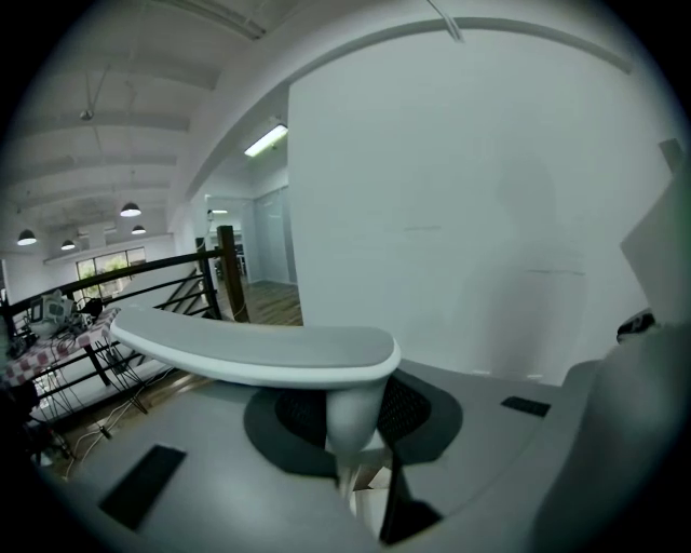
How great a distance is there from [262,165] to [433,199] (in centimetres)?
454.8

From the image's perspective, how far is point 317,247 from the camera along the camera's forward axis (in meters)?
0.834

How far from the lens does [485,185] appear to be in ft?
1.388

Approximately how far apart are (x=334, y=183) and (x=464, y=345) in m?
0.930

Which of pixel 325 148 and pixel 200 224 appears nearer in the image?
pixel 325 148

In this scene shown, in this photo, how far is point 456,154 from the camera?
44.2 centimetres

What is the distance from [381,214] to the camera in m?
0.637

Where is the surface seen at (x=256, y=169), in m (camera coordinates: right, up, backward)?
(-2.431, 2.853, -3.597)

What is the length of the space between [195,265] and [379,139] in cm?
334.7

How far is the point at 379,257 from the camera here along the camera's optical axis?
686 mm

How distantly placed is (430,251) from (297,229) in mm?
686

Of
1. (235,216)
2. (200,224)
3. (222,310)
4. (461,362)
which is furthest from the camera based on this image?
(235,216)

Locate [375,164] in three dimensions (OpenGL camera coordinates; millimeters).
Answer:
(117, 457, -594)

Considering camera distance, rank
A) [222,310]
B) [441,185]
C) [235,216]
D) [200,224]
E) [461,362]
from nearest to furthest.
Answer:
[441,185]
[461,362]
[222,310]
[200,224]
[235,216]

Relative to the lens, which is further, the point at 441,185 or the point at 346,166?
the point at 346,166

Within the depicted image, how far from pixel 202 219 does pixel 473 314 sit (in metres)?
4.810

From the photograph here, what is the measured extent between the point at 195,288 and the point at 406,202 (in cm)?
344.0

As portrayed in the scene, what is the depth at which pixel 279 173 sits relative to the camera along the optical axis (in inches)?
128.95

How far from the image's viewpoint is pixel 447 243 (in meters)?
0.540

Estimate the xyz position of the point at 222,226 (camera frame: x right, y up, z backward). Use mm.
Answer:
(-1340, 528, -1477)

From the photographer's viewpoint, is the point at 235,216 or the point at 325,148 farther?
the point at 235,216

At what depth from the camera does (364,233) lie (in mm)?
694

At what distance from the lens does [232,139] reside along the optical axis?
1151 mm
